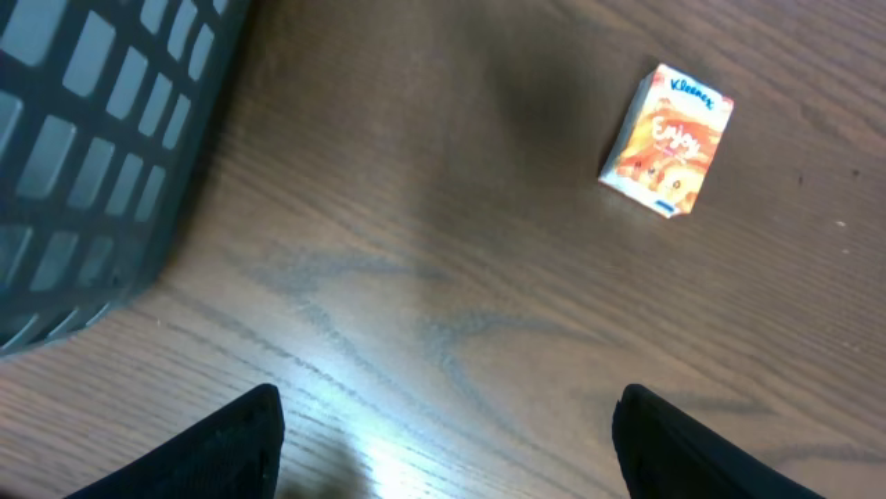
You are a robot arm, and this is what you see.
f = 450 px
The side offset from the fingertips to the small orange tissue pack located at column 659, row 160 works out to 12 cm right.
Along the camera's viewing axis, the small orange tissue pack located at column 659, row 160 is 25 cm out.
